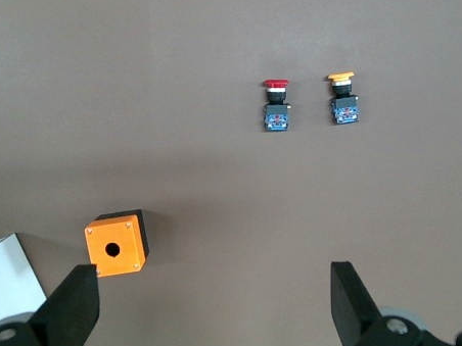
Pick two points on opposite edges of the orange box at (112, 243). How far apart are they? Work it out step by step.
Real size ≈ 8.4 cm
Edge pixels: (88, 248), (146, 238)
Size in pixels = √((146 - 88)² + (248 - 238)²) = 59 px
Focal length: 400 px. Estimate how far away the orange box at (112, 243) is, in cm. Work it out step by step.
Depth = focal length · real size / size in pixels = 400 · 8.4 / 59 = 56.9 cm
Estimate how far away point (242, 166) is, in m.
0.64
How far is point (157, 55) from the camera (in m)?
0.62
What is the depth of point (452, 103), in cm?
63.1
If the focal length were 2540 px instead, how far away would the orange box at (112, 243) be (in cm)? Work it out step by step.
Depth = focal length · real size / size in pixels = 2540 · 8.4 / 59 = 361.6 cm
